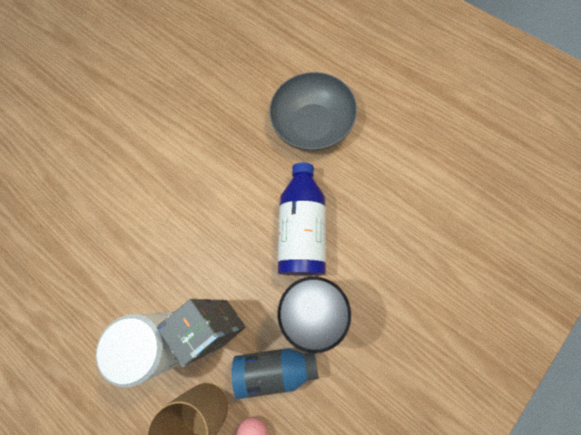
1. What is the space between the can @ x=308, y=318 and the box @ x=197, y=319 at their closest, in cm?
5.3 cm
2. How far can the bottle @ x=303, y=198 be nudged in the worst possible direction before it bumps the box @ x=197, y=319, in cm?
7.6 cm
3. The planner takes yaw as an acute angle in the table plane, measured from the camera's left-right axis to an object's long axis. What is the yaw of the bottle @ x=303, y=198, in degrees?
89 degrees
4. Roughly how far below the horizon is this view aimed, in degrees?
75 degrees
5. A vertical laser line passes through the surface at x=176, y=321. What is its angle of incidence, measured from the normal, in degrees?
0 degrees
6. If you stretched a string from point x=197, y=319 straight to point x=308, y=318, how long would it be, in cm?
10.5 cm
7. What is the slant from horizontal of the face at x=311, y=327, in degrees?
0 degrees
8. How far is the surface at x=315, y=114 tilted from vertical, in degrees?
90 degrees
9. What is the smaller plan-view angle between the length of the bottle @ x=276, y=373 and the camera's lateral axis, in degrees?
8 degrees
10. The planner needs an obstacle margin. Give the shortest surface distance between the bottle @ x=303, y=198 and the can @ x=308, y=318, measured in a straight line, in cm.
0.8 cm
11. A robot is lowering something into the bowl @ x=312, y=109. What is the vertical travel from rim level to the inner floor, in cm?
3.3 cm
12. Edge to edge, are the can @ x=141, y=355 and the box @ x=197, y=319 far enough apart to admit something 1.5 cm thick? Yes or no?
no
